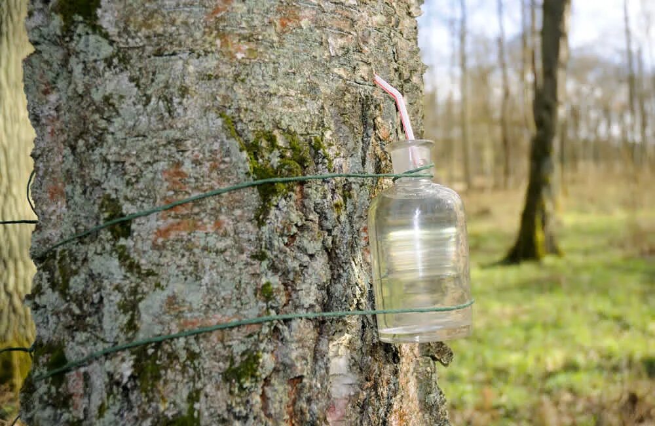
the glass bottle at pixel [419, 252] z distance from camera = 84 centimeters
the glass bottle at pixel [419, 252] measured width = 8 centimeters
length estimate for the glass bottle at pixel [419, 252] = 18 centimeters
